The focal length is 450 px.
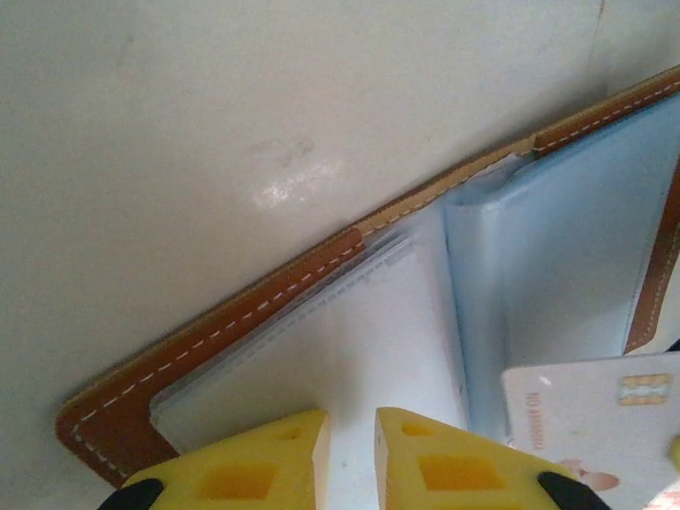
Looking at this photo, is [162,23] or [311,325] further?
[311,325]

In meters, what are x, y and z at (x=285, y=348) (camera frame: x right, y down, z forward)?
(-0.010, 0.016, 0.079)

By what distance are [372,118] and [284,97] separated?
0.67 inches

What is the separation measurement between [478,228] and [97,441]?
2.96 inches

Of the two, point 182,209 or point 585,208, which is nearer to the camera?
point 182,209

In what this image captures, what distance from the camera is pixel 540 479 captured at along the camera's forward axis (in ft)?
0.20

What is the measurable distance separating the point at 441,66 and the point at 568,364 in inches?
2.58

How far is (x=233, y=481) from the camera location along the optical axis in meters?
0.07

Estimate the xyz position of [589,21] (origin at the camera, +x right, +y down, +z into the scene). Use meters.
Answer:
(0.053, -0.050, 0.096)

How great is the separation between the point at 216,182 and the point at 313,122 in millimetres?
18

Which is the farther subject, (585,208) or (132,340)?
(585,208)

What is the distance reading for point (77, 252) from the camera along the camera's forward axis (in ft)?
0.20

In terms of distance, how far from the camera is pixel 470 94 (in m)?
0.09

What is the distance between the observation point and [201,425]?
7.6 cm

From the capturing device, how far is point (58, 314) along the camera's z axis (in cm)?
6.2

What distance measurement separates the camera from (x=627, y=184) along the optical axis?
0.11 meters

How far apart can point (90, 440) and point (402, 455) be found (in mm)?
48

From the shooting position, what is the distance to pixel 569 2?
90 millimetres

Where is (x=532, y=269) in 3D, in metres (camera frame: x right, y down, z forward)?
(0.043, 0.003, 0.100)

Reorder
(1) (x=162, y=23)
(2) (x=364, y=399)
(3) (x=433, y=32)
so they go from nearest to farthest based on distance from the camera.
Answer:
(1) (x=162, y=23)
(3) (x=433, y=32)
(2) (x=364, y=399)

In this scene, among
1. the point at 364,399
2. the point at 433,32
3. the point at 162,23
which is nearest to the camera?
the point at 162,23

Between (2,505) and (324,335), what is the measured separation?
0.06 meters

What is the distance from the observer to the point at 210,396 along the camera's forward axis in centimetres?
7.5
